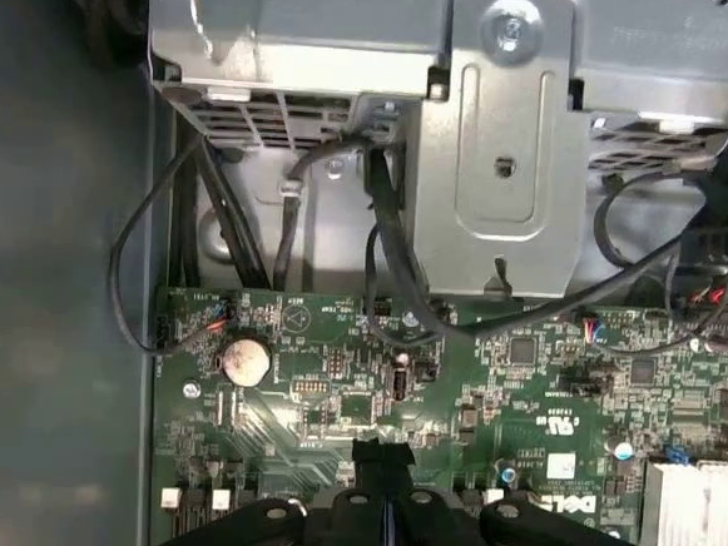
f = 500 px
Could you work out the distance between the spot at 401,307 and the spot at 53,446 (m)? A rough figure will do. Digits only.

0.14

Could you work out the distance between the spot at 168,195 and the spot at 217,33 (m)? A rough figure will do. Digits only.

0.11

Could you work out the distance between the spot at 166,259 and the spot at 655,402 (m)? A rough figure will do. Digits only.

0.24

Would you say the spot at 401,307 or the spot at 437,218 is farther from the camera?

spot at 401,307

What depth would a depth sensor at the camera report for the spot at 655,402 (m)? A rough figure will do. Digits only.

0.24

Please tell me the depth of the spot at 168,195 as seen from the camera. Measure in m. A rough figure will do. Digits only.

0.22

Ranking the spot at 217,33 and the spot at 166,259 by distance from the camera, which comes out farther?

spot at 166,259

